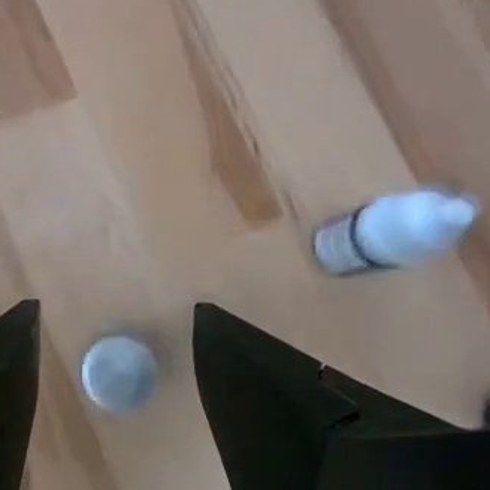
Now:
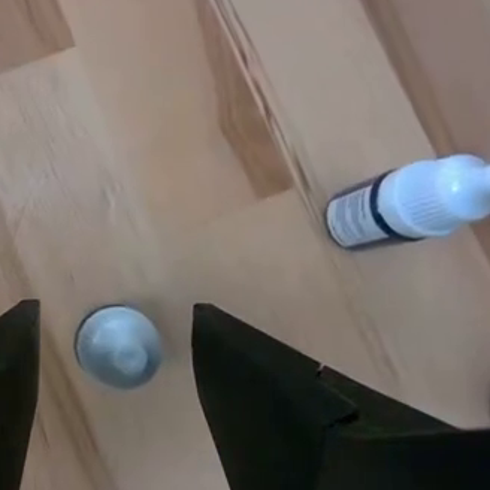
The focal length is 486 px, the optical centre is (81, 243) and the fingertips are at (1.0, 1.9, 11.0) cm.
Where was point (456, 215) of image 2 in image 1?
[425, 246]
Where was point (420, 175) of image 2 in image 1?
[390, 211]
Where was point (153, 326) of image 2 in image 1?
[147, 350]
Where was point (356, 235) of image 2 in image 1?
[340, 263]
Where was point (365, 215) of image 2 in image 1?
[346, 246]
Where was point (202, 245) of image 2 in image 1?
[197, 273]
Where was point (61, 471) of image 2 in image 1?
[71, 482]
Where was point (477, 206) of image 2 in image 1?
[442, 238]
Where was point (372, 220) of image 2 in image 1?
[353, 250]
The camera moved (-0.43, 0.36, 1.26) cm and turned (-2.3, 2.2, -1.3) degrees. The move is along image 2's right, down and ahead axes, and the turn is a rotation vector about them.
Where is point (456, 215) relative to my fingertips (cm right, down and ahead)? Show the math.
In image 1: (425, 246)
Lens distortion: small
Without the rotation = (425, 246) rotated by (2.3, -2.2, 1.3) degrees = (398, 234)
Parallax in x = 398 − 456 = -58 px
Pixels from centre = 398 − 81 = 317 px
Depth = (focal length × move right − pixels from centre × move ahead) / parallax = (486 × (-0.43) − 317 × 1.26) / (-58) = (-208.98 − 399.42) / (-58) = -608.4 / (-58) = 10.5 cm
Right of the camera = (x − centre x) × depth / focal length = (456 − 81) × 10.5 / 486 = 8.1 cm
Down from the camera = (y − centre y) × depth / focal length = (215 − 243) × 10.5 / 486 = -0.6 cm
From the fingertips = (right, down, depth) − fingertips = (8.1, -0.6, 10.5) − (1.0, 1.9, 11.0) = (7.1, -2.5, -0.5) cm
Between the fingers? no
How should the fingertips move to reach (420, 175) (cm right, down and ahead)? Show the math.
In image 1: (390, 211)
Lens distortion: small
Without the rotation = (390, 211) rotated by (2.3, -2.2, 1.3) degrees = (366, 199)
Parallax in x = 366 − 420 = -54 px
Pixels from centre = 366 − 81 = 285 px
Depth = (focal length × move right − pixels from centre × move ahead) / parallax = (486 × (-0.43) − 285 × 1.26) / (-54) = (-208.98 − 359.1) / (-54) = -568.08 / (-54) = 10.5 cm
Right of the camera = (x − centre x) × depth / focal length = (420 − 81) × 10.5 / 486 = 7.3 cm
Down from the camera = (y − centre y) × depth / focal length = (175 − 243) × 10.5 / 486 = -1.5 cm
From the fingertips = (right, down, depth) − fingertips = (7.3, -1.5, 10.5) − (1.0, 1.9, 11.0) = (6.3, -3.4, -0.5) cm
Between the fingers? no
